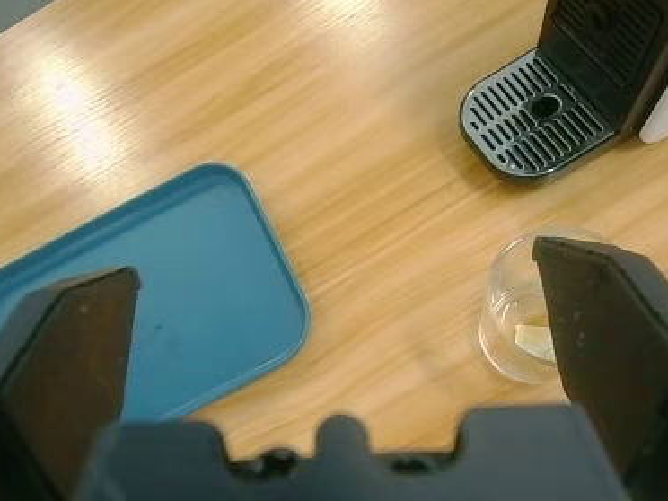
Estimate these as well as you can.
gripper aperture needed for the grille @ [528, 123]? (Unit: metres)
0.074 metres
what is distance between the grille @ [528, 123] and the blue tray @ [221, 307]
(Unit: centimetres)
24.3 centimetres
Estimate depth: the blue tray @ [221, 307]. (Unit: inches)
14.8 inches
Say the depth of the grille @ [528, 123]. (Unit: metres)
0.352 metres
